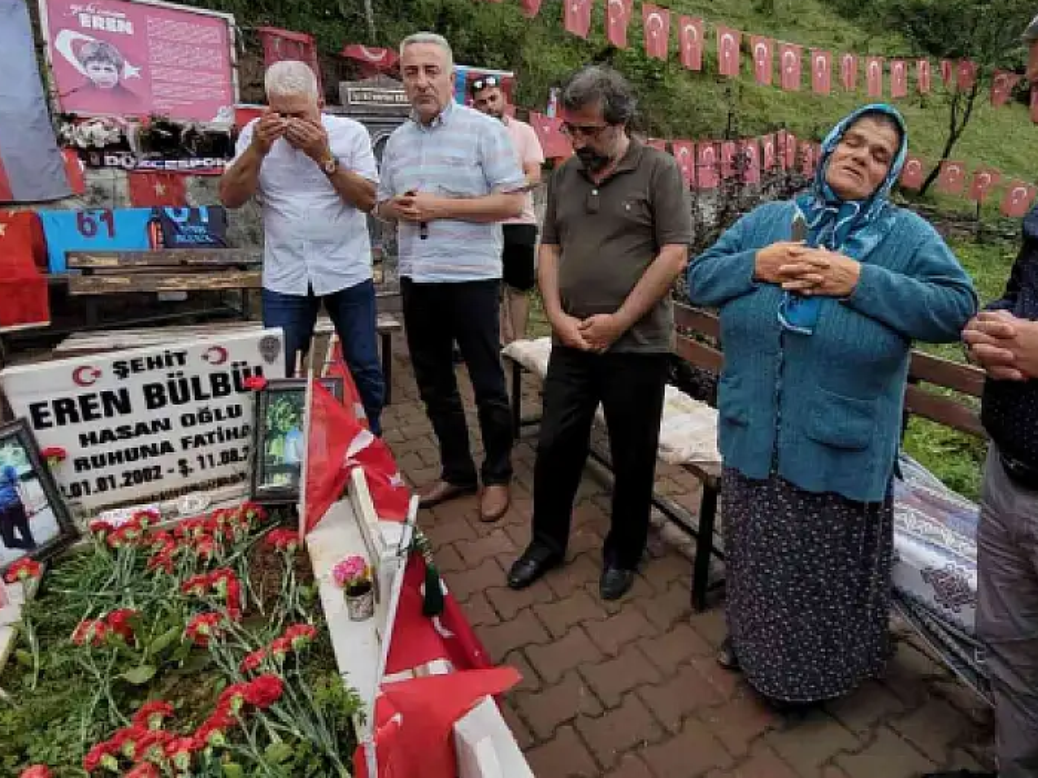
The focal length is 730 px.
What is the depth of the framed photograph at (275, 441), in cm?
215.0
